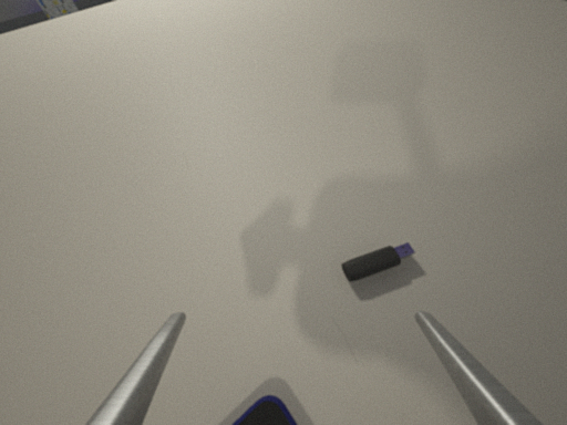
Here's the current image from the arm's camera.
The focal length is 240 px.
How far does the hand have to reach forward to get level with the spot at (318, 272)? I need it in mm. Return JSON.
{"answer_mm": 54}
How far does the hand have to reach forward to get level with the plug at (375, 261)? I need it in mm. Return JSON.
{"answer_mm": 49}
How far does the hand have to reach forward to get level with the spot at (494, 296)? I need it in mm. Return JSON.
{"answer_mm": 34}
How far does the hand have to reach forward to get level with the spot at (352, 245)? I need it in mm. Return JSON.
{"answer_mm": 69}
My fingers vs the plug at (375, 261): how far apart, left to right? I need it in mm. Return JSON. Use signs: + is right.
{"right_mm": 53}
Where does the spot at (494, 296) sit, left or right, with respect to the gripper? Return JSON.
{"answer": "right"}
